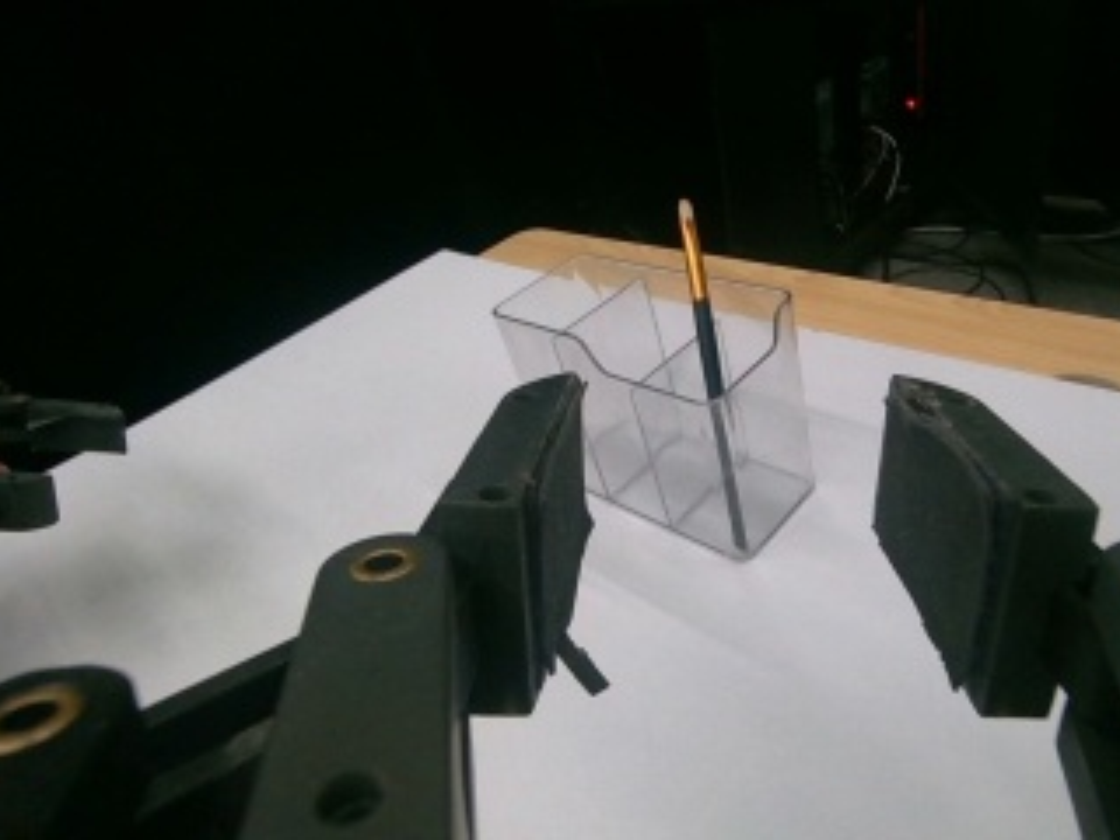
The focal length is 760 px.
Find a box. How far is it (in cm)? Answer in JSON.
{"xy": [652, 411], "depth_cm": 30.1}
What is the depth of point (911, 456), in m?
0.094
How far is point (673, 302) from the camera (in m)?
0.351
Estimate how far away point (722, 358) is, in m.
0.343
